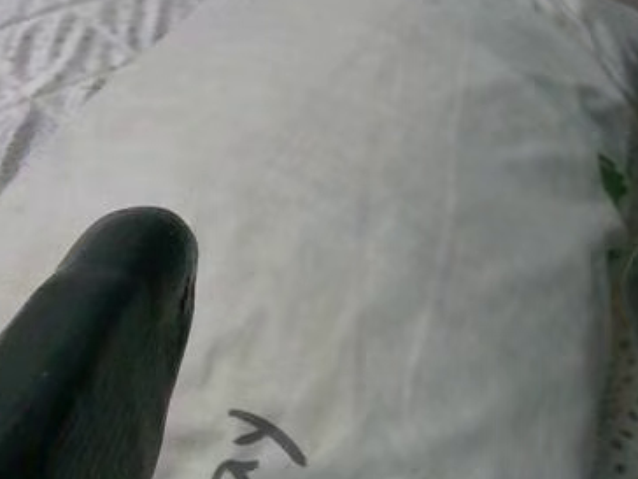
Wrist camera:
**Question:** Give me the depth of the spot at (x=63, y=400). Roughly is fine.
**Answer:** 6 centimeters

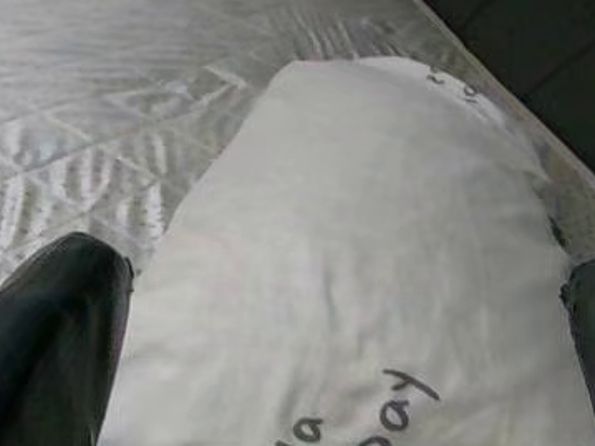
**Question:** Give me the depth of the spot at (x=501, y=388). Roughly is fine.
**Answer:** 40 centimeters

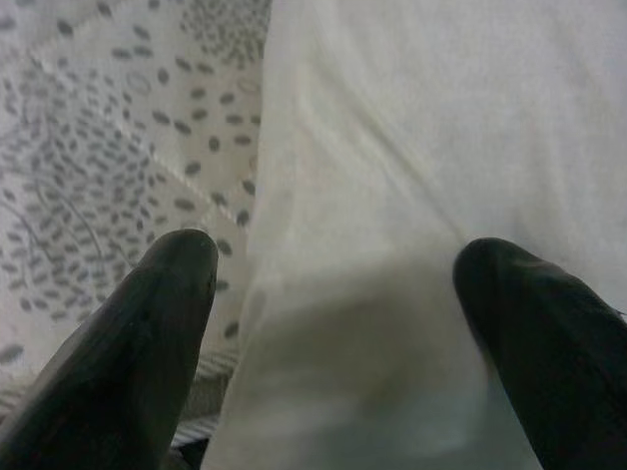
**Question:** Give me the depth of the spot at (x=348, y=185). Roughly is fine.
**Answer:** 10 centimeters

